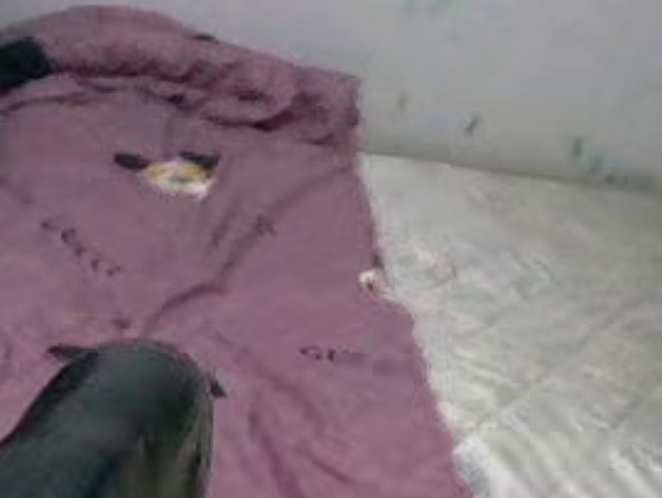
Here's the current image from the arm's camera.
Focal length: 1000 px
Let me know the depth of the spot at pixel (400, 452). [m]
Estimated at 0.785 meters.
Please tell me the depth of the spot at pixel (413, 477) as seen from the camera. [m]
I'd say 0.754 meters.
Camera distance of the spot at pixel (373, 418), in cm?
Depth: 82.4 centimeters.
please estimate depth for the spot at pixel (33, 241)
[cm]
Somewhere near 98.7 centimeters.
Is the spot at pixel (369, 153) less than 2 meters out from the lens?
yep
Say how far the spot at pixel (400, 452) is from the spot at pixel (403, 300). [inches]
Looks like 12.4 inches.
